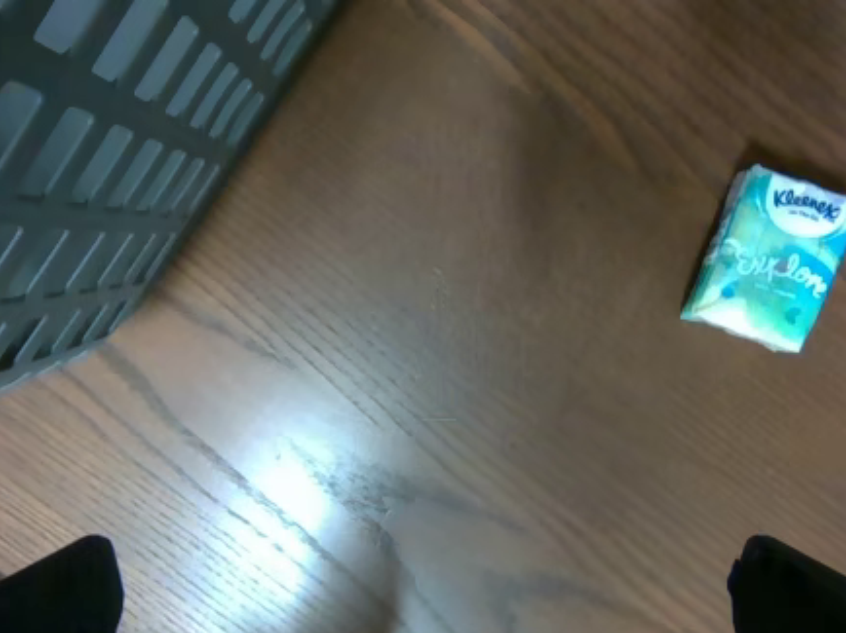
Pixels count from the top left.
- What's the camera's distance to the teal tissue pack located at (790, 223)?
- 28.0 cm from the camera.
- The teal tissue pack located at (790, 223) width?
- Somewhere near 5.3 cm.
